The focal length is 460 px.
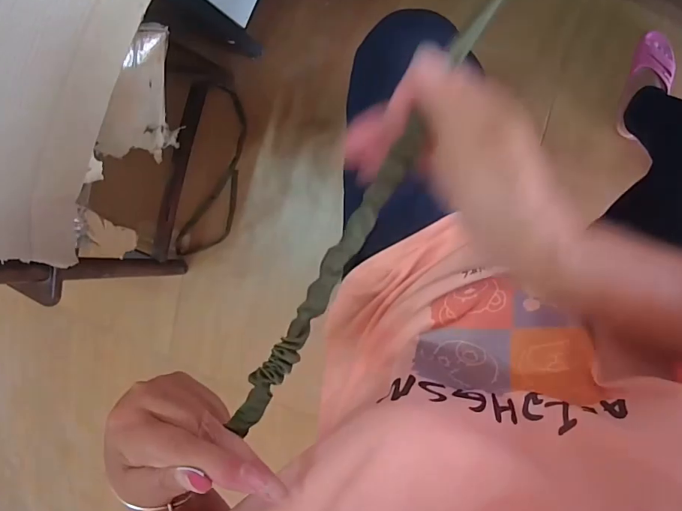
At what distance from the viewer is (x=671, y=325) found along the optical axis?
0.636 ft

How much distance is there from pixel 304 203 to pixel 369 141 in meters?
0.680

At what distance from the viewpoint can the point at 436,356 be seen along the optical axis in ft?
0.953

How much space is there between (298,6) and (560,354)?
2.664ft

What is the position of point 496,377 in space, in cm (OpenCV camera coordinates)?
(9.6, 7.7, 26.9)

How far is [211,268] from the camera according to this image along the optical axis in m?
0.942

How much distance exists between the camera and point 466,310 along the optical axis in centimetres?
30.8

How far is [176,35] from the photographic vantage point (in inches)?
28.46

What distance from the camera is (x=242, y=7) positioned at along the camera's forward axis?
2.183 feet

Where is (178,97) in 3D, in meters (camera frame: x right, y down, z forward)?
(-0.294, -0.282, 0.759)

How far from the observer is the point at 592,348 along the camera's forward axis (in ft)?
0.835

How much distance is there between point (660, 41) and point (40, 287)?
1.164 m

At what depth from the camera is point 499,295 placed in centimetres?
29.9

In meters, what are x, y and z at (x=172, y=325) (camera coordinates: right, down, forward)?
(-0.378, 0.154, 0.974)

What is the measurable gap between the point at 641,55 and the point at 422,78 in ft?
2.529

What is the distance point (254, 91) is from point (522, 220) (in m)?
0.773

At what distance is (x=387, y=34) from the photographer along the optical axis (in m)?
0.426
